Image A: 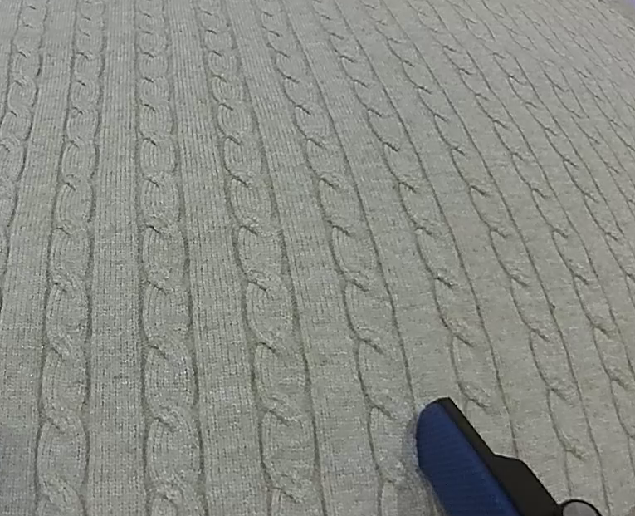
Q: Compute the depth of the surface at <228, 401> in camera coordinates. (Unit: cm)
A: About 12.0 cm.
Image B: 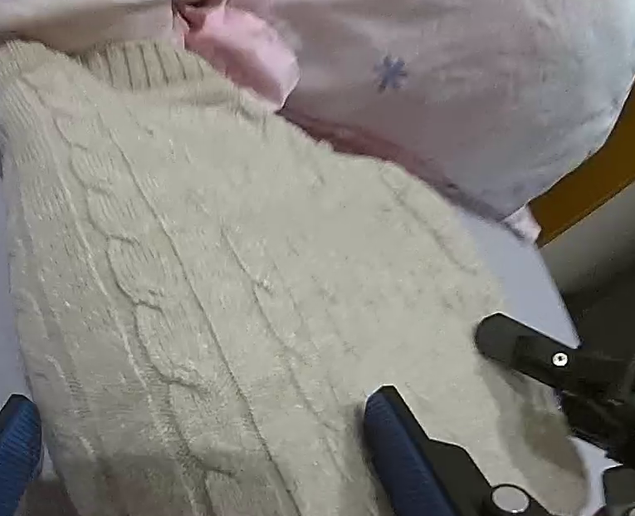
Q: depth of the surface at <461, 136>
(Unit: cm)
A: About 37.8 cm.
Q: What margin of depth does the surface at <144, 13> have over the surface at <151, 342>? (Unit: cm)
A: About 7.5 cm.
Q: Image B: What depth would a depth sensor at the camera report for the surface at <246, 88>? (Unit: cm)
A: About 26.4 cm.
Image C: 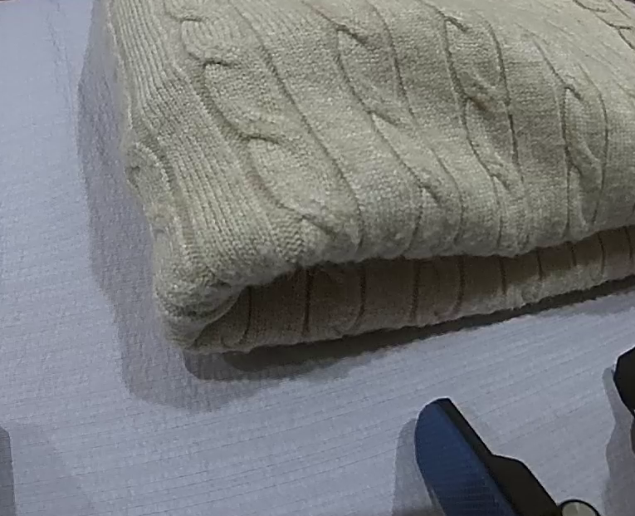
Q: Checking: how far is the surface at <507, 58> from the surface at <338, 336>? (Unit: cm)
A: About 7.9 cm.
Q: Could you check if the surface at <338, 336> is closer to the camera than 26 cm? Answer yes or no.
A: Yes.
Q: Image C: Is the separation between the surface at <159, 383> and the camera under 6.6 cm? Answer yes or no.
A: No.
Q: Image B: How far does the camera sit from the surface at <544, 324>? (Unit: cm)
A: About 50.7 cm.
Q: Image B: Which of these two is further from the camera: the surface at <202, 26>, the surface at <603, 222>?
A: The surface at <603, 222>.
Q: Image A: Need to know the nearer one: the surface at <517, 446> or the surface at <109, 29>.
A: The surface at <517, 446>.
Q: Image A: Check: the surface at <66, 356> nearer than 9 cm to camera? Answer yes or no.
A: No.
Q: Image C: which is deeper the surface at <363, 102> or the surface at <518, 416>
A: The surface at <518, 416>.
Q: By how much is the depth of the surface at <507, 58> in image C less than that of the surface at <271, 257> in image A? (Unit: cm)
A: 3.5 cm.
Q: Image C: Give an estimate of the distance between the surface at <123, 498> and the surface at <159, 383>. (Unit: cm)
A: About 2.9 cm.
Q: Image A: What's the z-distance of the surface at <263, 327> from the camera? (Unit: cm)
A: About 13.3 cm.
